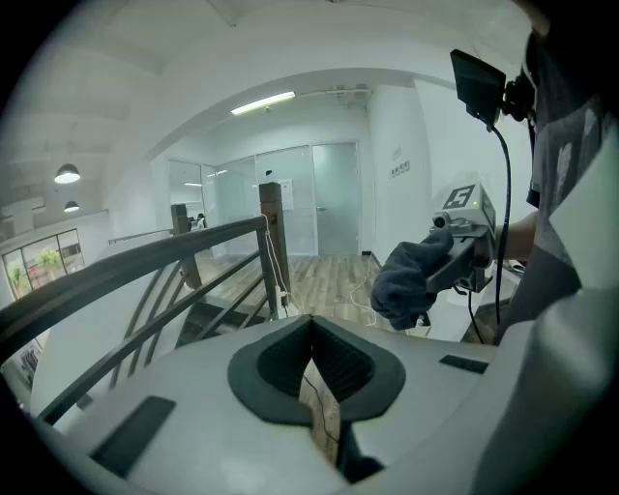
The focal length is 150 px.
how far away is the cloth at (411, 281) from the camera in this shot
=> approximately 13cm
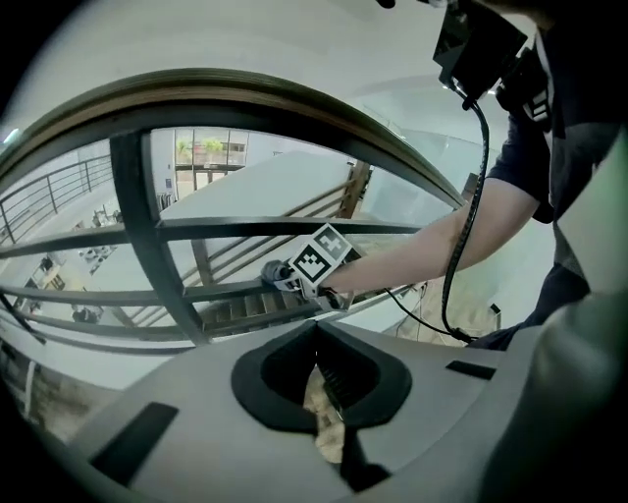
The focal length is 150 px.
how far away is point (291, 154) from the camera in this shot
=> approximately 149cm
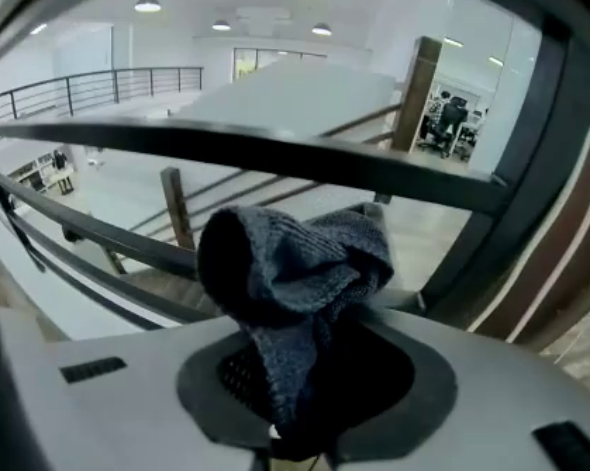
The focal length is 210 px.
how far away is point (214, 63) from the camera in this shot
=> approximately 595cm
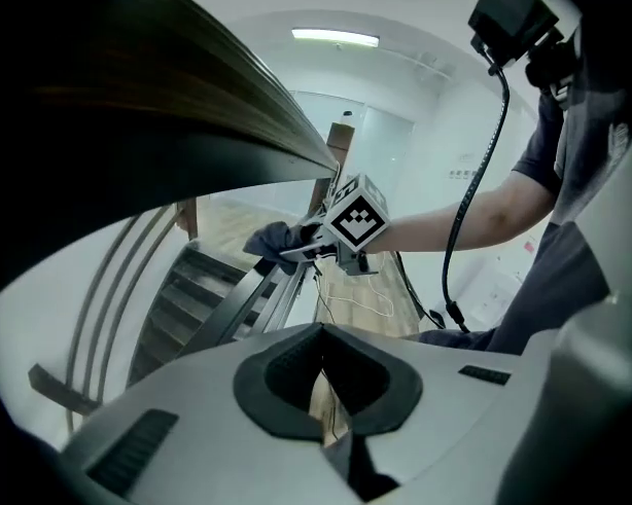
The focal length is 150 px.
how far away is point (371, 143) from the camera in this shot
=> approximately 229cm
